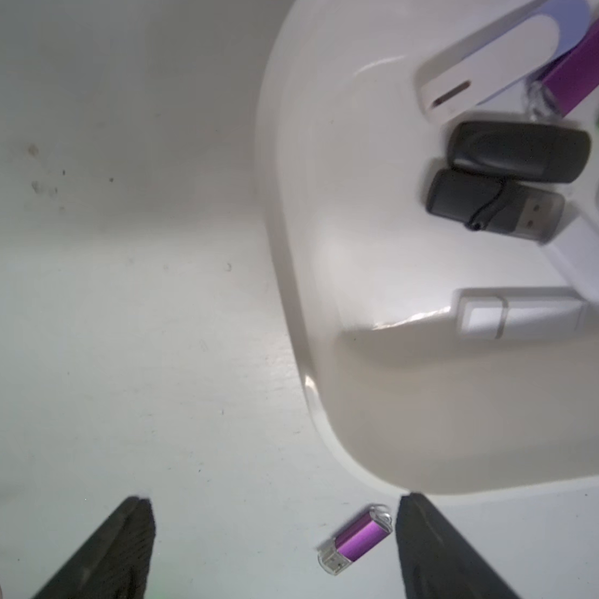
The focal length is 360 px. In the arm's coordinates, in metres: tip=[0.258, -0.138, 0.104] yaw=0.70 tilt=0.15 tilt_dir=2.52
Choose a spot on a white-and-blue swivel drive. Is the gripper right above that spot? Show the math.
White-and-blue swivel drive: pixel (505, 49)
Going straight down, the gripper lands at: (285, 349)
Offset right in the picture ≈ 0.085 m
Offset up in the picture ≈ 0.122 m
Picture right, in the arm's axes = (cos(yaw), sin(yaw)) = (cos(0.70), sin(0.70)) = (0.765, 0.644)
Picture up, in the arm's axes = (-sin(yaw), cos(yaw)) = (-0.644, 0.765)
Move = offset right * picture right + offset up * picture up = 0.085 * (0.765, 0.644) + 0.122 * (-0.644, 0.765) = (-0.014, 0.148) m
New position = tip + move = (0.258, -0.138) + (-0.014, 0.148) = (0.244, 0.010) m
Length of the move = sqrt((-0.014)^2 + 0.148^2) = 0.149 m
Lined up (within 0.02 m)? 0.149 >= 0.02, so no
